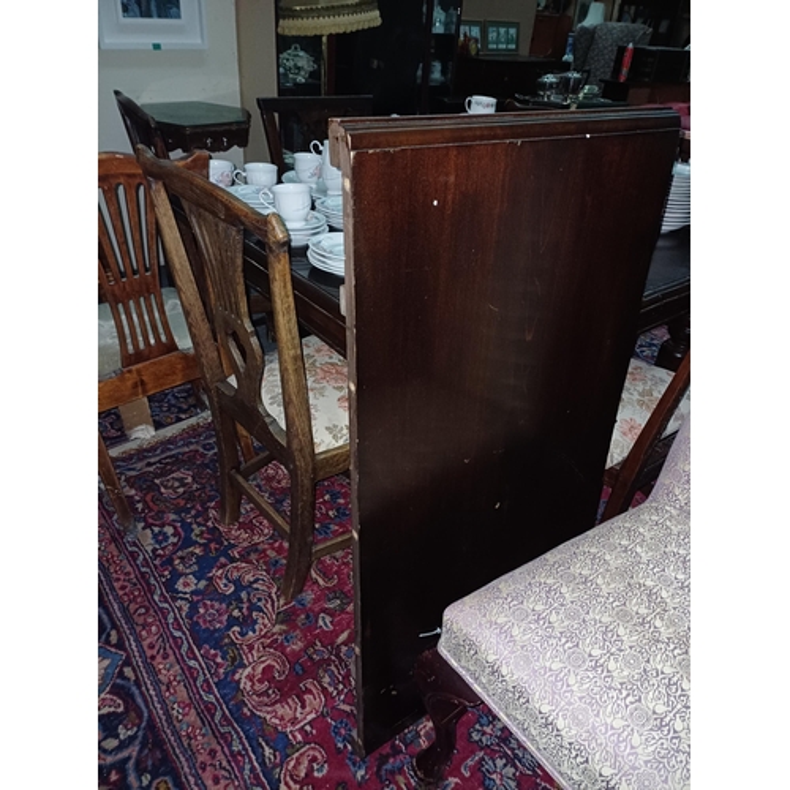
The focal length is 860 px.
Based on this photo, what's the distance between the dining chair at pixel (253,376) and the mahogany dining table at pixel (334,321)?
0.25m

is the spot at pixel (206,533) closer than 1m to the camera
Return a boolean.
false

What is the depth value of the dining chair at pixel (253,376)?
1.87m

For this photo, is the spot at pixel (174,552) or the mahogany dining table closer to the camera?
the mahogany dining table

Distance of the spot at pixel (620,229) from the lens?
1.55m

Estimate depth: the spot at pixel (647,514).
1.65m

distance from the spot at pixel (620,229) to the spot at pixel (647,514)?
0.54m

